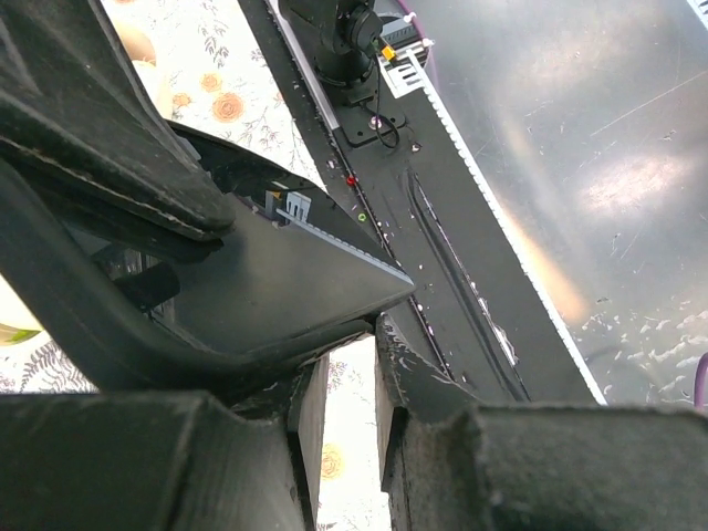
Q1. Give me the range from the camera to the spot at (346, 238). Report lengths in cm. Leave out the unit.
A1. 12.6

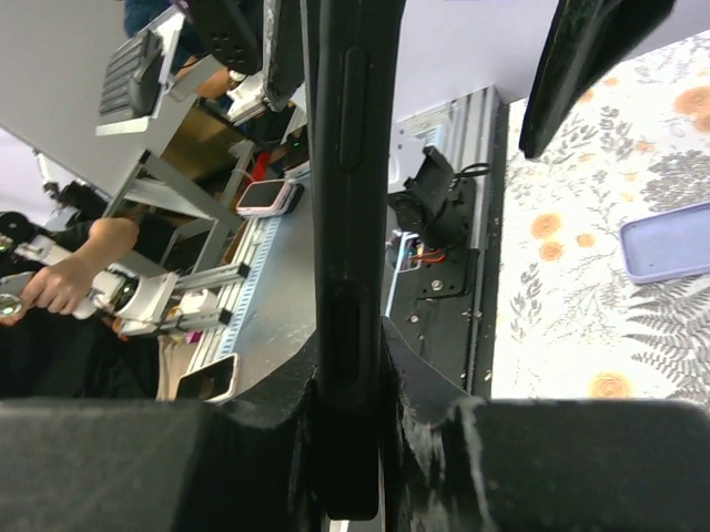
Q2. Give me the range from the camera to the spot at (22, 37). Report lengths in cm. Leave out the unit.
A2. 165.7

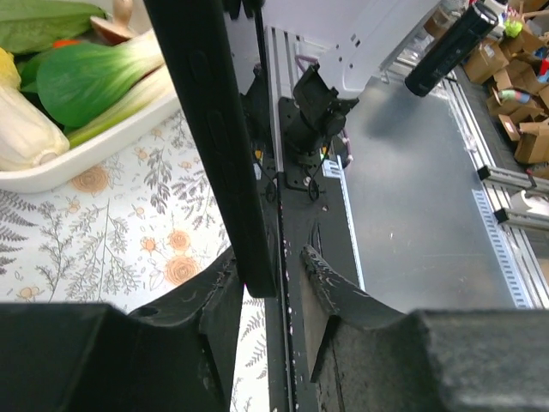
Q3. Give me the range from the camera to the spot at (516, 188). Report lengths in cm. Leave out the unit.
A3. 78.9

